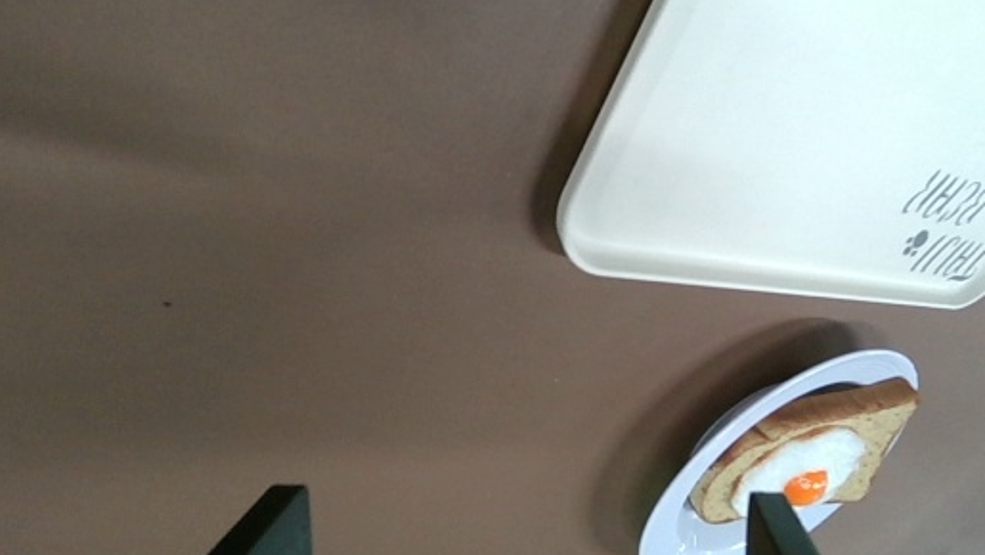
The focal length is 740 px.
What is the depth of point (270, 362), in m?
0.277
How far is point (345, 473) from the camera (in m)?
0.330
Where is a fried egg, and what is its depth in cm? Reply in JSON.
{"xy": [809, 467], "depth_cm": 46.1}
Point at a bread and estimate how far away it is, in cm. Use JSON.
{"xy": [873, 414], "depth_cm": 45.9}
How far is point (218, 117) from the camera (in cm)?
21.7
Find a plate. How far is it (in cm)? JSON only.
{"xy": [687, 554], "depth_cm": 49.4}
